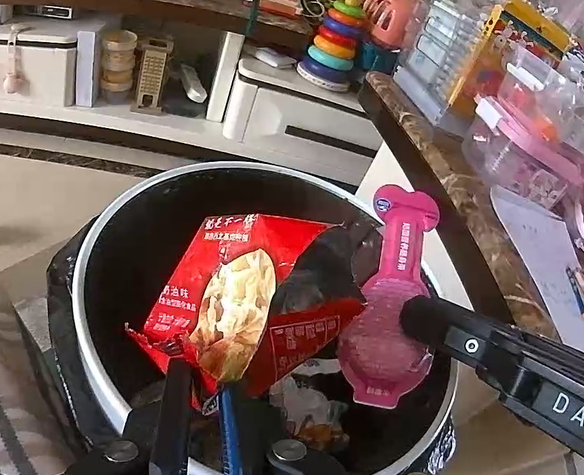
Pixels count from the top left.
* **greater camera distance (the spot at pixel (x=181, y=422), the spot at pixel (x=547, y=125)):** The spot at pixel (x=547, y=125).
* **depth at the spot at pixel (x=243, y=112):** 100.9 cm.
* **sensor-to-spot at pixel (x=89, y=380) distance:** 14.1 cm.
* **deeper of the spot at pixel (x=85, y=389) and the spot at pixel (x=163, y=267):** The spot at pixel (x=163, y=267).
